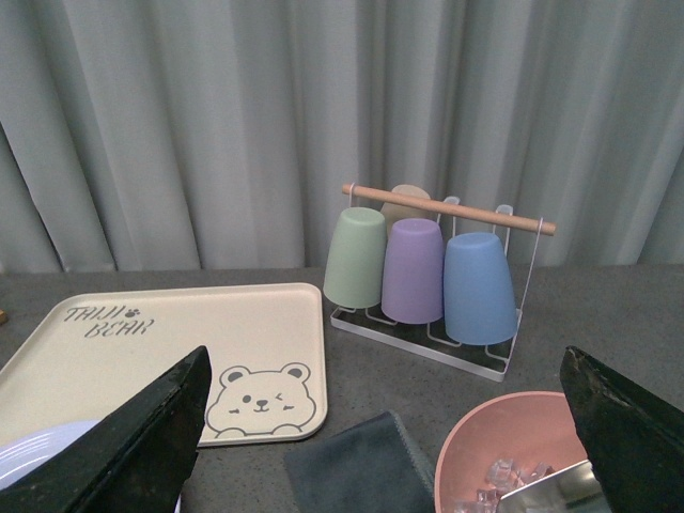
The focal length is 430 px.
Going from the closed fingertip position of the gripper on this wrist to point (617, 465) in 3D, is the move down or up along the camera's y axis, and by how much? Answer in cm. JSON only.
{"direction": "down", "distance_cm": 1.7}

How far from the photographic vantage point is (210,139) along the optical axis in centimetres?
60.9

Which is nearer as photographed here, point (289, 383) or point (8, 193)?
point (289, 383)

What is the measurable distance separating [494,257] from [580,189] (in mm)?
335

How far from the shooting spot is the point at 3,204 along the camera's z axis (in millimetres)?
639

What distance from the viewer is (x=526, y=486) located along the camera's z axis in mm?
307

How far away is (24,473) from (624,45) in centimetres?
82.5

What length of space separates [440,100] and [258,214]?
0.318m

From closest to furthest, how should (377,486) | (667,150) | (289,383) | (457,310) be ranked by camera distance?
(377,486) → (457,310) → (289,383) → (667,150)

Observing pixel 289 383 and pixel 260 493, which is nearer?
pixel 260 493

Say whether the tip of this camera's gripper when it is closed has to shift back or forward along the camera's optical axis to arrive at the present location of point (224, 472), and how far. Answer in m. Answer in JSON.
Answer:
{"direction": "forward", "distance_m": 0.294}

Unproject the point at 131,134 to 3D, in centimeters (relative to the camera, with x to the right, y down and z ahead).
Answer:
(-28.7, -17.4, 57.6)

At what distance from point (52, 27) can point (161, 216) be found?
10.78 inches

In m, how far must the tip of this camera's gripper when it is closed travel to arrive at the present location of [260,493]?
0.341

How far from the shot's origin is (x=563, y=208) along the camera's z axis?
2.211 feet

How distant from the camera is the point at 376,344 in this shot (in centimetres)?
54.5

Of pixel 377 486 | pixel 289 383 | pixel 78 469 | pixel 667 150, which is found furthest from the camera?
pixel 667 150

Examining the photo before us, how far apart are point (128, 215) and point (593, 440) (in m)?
0.682

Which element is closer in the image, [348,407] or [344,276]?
[348,407]

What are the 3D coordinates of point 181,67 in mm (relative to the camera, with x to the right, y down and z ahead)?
(-218, -261, 569)

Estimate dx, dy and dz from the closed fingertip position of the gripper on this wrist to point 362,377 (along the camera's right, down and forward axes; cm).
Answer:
(1.5, 11.3, 39.6)

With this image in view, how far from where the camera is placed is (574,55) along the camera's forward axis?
588 mm

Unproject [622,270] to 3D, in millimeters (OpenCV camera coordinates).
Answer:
(465, 15, 701)

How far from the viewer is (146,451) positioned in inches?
2.87

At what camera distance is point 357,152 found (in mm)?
623

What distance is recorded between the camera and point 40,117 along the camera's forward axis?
56.9cm

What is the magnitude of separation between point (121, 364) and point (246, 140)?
33.6 centimetres
